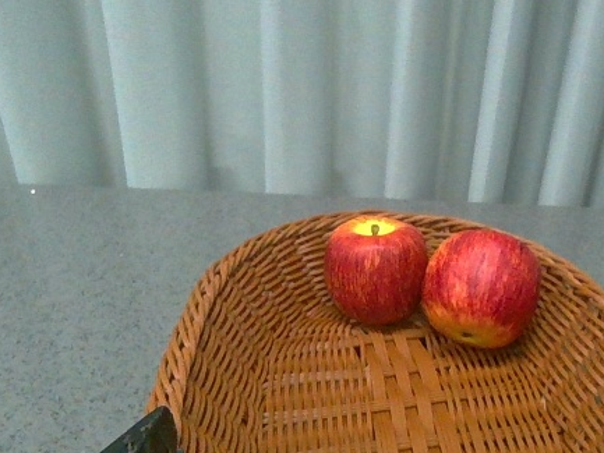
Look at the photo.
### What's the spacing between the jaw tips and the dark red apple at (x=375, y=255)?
23.7cm

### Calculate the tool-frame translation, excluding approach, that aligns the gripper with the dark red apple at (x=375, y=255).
right: 0.6cm and down: 7.9cm

